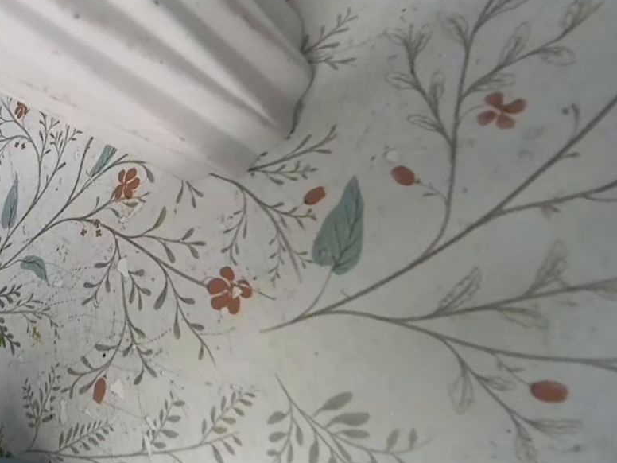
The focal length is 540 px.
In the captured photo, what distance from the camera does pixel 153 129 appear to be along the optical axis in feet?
0.57

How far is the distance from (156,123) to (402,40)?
0.322 feet

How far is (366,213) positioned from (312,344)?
0.158ft

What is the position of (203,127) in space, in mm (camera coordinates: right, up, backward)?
(-36, 34, -188)

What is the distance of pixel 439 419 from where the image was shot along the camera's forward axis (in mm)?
194

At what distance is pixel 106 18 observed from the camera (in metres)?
0.13

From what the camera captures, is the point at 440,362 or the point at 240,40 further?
the point at 440,362

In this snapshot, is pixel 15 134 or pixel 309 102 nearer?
pixel 309 102

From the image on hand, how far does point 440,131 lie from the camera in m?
0.21

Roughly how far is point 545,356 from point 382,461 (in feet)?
0.18

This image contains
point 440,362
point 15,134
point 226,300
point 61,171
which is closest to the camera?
point 440,362

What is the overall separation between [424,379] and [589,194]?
68mm

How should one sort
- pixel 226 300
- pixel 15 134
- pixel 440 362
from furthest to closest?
pixel 15 134, pixel 226 300, pixel 440 362

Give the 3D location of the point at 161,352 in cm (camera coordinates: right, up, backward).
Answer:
(-6.4, -5.0, -23.2)

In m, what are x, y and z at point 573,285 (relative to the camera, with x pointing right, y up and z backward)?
(0.069, -0.013, -0.189)

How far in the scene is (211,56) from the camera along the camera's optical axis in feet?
0.54

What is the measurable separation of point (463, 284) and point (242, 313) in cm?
7.6

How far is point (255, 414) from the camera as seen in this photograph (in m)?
0.21

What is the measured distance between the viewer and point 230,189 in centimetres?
23.3

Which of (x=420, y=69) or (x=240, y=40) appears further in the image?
(x=420, y=69)

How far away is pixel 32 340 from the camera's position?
0.26 metres

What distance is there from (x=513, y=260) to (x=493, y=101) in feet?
0.16

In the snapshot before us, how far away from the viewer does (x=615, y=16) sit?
197 mm
